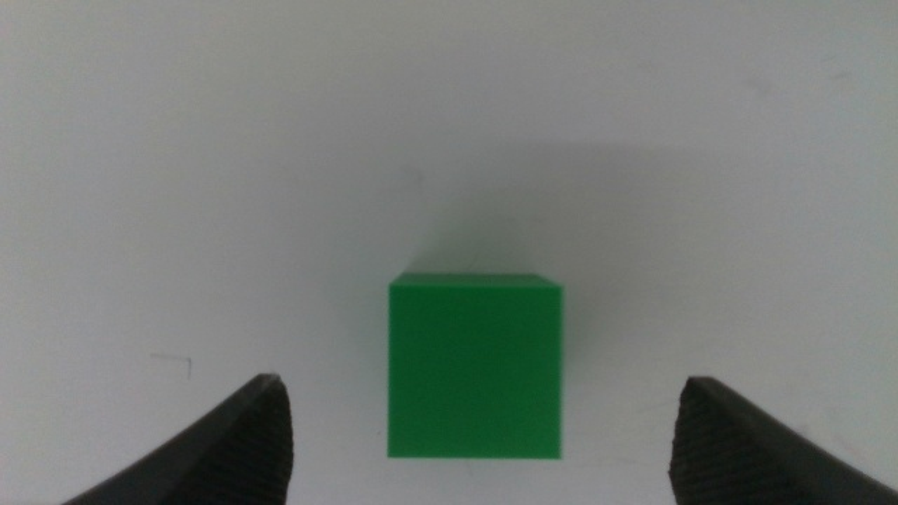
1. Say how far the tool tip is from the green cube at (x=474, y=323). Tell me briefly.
Looks like 6.4 centimeters.
